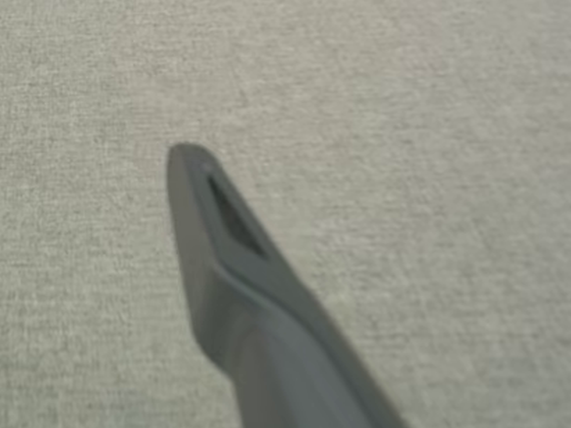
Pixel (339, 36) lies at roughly 10.5 inches from the camera.
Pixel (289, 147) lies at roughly 8.6 inches from the camera.
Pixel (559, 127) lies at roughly 9.6 inches from the camera.
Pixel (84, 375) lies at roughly 6.3 inches from the camera.
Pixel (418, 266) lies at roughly 7.7 inches from the camera.
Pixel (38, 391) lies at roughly 6.1 inches from the camera.
